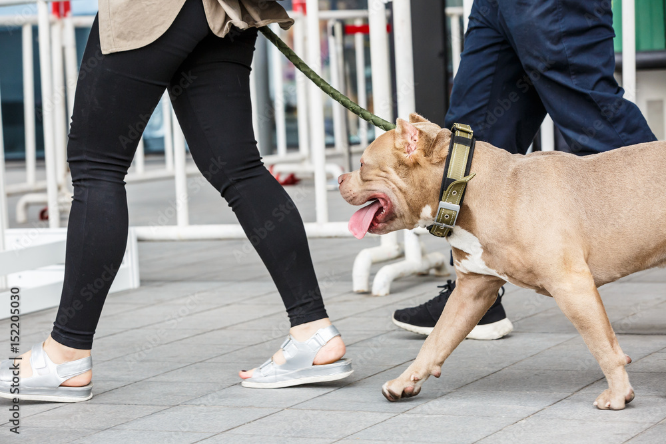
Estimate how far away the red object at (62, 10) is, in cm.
759.4
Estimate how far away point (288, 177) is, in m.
9.375
